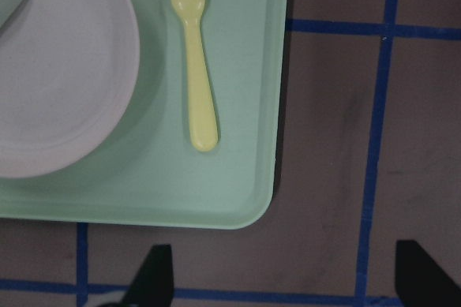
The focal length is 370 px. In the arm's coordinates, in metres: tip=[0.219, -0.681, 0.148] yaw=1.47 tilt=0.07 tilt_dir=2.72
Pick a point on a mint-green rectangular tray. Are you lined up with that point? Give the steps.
Mint-green rectangular tray: at (146, 177)
Where the gripper would land: (267, 185)
Offset right in the image: about -0.098 m
Offset up in the image: about 0.008 m
Image right, in the arm's axes = (cos(yaw), sin(yaw)) = (cos(1.47), sin(1.47)) = (0.101, 0.995)
Image up, in the arm's axes = (-sin(yaw), cos(yaw)) = (-0.995, 0.101)
Move = offset right * image right + offset up * image up = -0.098 * (0.101, 0.995) + 0.008 * (-0.995, 0.101) = (-0.018, -0.097) m
New position = tip + move = (0.219, -0.681) + (-0.018, -0.097) = (0.201, -0.778) m
Distance to move = sqrt((-0.018)^2 + (-0.097)^2) = 0.099 m
Lined up (within 0.02 m)? 0.099 >= 0.02, so no
